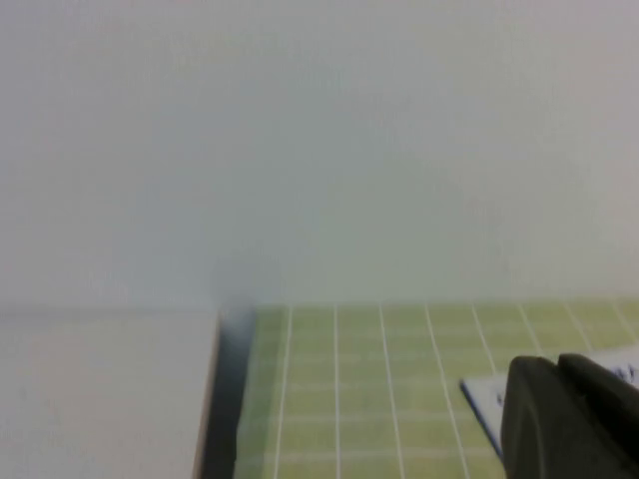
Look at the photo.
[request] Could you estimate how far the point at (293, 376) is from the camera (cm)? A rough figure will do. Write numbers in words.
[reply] fifty-eight centimetres
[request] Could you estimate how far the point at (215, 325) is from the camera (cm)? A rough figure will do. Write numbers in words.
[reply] sixty-five centimetres
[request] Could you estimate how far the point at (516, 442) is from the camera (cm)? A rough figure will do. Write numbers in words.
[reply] eleven centimetres
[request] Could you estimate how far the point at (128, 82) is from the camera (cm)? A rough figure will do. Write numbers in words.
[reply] fifty-three centimetres
